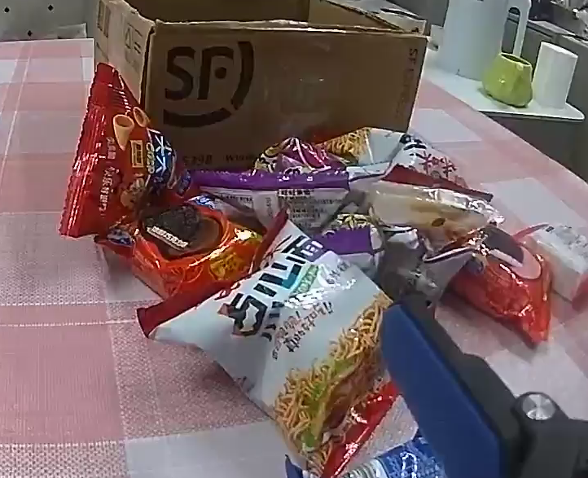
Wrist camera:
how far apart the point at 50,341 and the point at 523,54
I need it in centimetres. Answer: approx. 128.8 centimetres
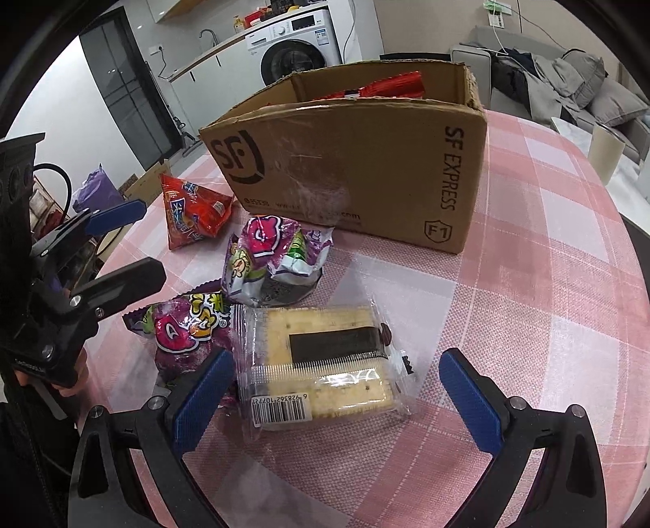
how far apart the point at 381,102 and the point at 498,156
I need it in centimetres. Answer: approx. 20.9 centimetres
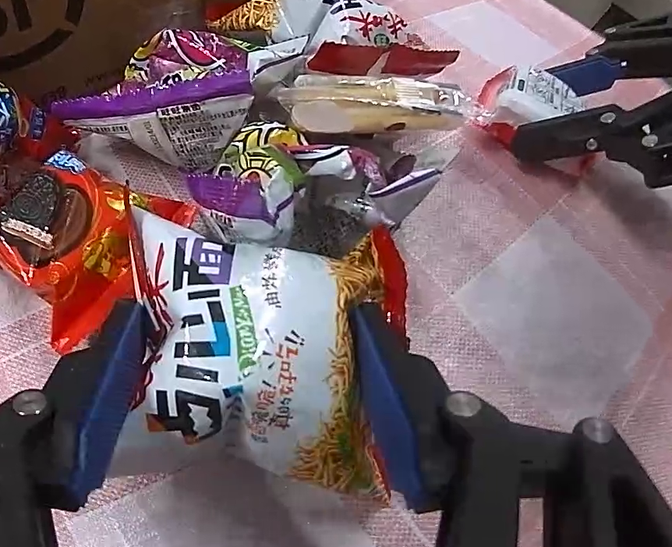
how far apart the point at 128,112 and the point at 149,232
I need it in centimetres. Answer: approx. 6.4 centimetres
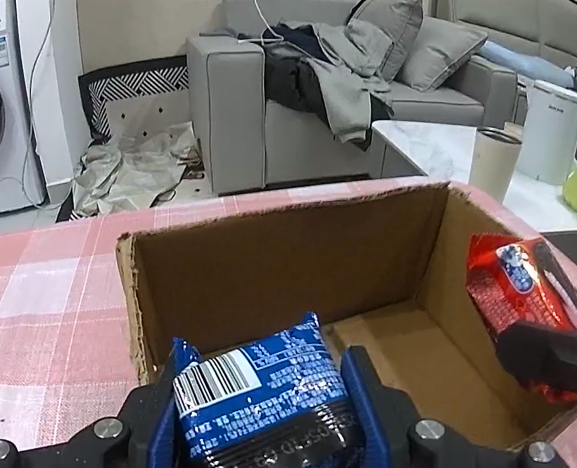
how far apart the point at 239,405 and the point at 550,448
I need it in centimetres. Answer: approx. 7.7 centimetres
